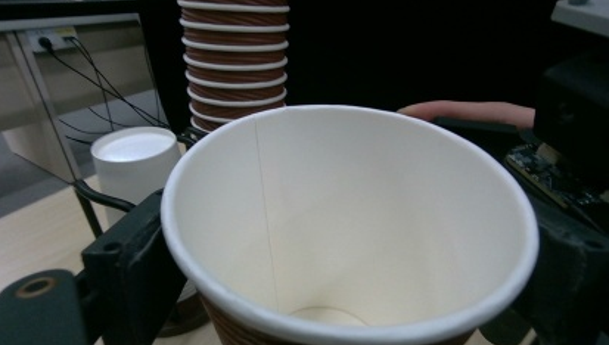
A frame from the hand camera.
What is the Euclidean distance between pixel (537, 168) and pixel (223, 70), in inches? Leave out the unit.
8.4
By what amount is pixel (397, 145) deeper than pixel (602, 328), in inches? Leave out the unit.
2.0
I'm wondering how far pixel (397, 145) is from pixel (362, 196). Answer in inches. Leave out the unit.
1.1
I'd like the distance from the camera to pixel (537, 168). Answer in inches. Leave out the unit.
4.5
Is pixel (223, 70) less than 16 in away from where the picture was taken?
yes
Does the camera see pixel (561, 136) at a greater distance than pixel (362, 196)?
no
